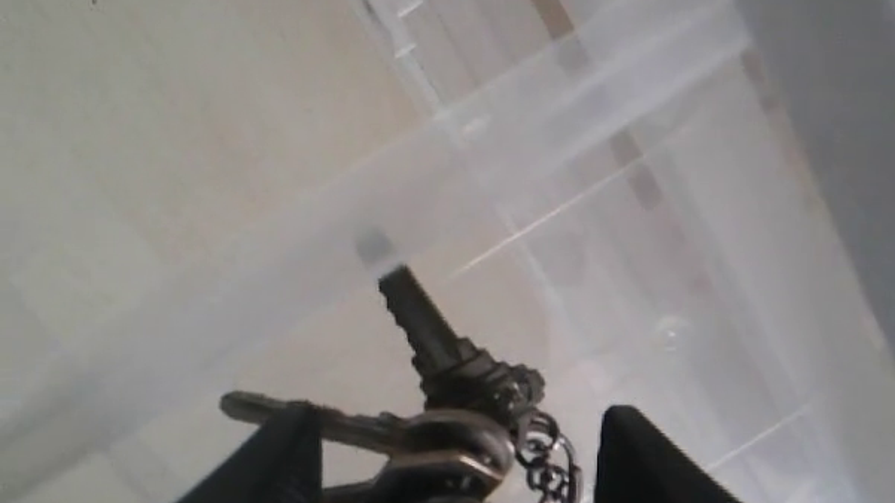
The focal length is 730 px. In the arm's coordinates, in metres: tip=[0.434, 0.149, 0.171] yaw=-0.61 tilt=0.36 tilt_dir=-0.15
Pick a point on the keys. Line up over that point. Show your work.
Keys: at (447, 447)
Where the gripper would land: (441, 417)
Error right in the picture ≈ 0.001 m
Error up in the picture ≈ -0.005 m
Picture right, in the arm's axes = (cos(yaw), sin(yaw)) = (cos(-0.61), sin(-0.61)) = (0.820, -0.573)
Picture up, in the arm's axes = (-sin(yaw), cos(yaw)) = (0.573, 0.820)
Move = error right · picture right + error up · picture up = 0.001 · (0.820, -0.573) + (-0.005) · (0.573, 0.820) = (-0.002, -0.005) m
New position = tip + move = (0.434, 0.149) + (-0.002, -0.005) = (0.432, 0.144) m
Distance to move = √((-0.002)² + (-0.005)²) = 0.005 m
Already lined up (within 0.02 m)? 0.005 < 0.02, so yes
